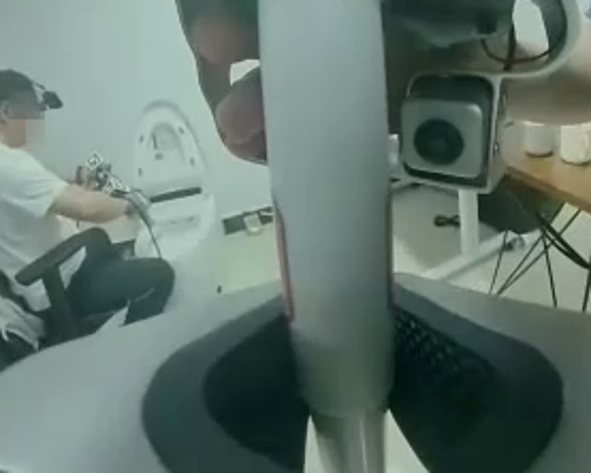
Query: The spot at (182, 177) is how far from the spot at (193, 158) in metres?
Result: 0.12
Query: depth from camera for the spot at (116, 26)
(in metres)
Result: 1.55
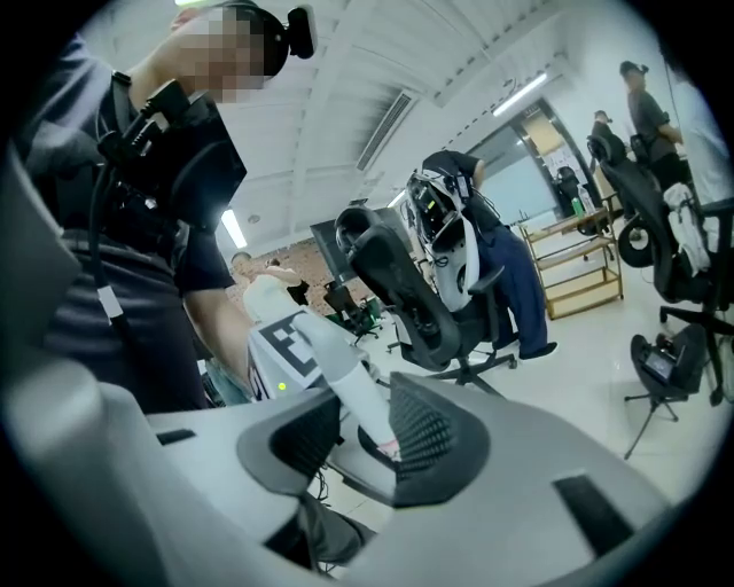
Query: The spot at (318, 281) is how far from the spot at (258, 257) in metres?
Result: 1.46
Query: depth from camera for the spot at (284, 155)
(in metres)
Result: 1.88
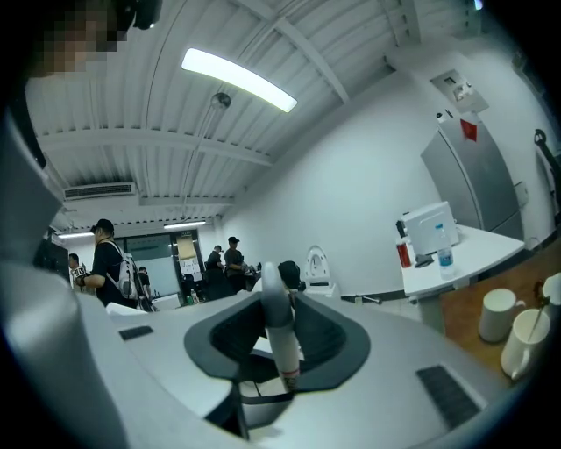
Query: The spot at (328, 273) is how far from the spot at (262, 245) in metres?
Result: 1.79
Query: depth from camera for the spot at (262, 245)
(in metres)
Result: 2.99
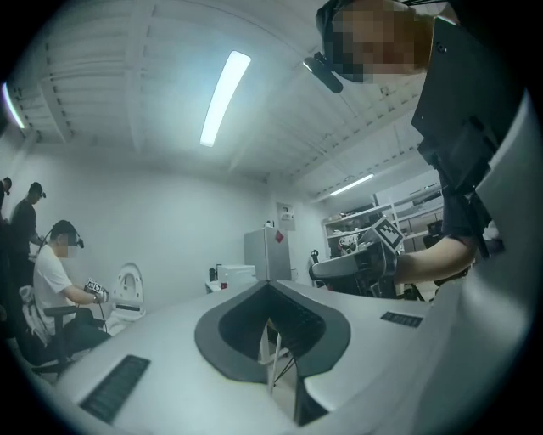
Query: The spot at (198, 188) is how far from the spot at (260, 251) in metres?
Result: 1.50
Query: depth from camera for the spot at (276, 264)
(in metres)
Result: 1.79
